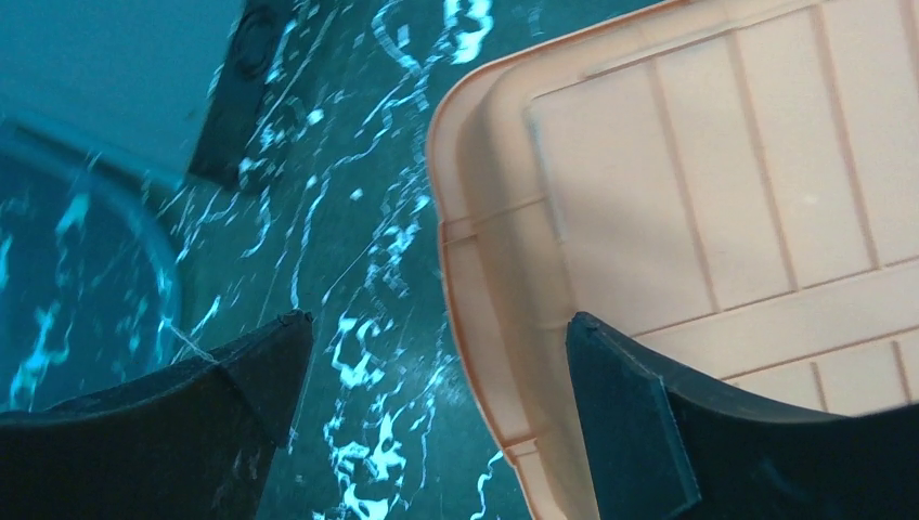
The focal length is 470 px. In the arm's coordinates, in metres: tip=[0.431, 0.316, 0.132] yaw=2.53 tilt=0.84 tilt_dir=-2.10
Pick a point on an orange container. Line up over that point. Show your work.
Orange container: at (674, 156)
Going straight down, the gripper lands at: (463, 289)
Error right in the image ≈ 0.083 m
Error up in the image ≈ 0.054 m
Image right, in the arm's axes = (cos(yaw), sin(yaw)) = (cos(2.53), sin(2.53)) = (-0.819, 0.574)
Image up, in the arm's axes = (-sin(yaw), cos(yaw)) = (-0.574, -0.819)
Move = error right · image right + error up · image up = 0.083 · (-0.819, 0.574) + 0.054 · (-0.574, -0.819) = (-0.099, 0.003) m
Goal = tip + move = (0.431, 0.316) + (-0.099, 0.003) = (0.332, 0.319) m
Distance to move = √((-0.099)² + 0.003²) = 0.099 m
Lined up already (within 0.02 m)? 0.099 ≥ 0.02, so no
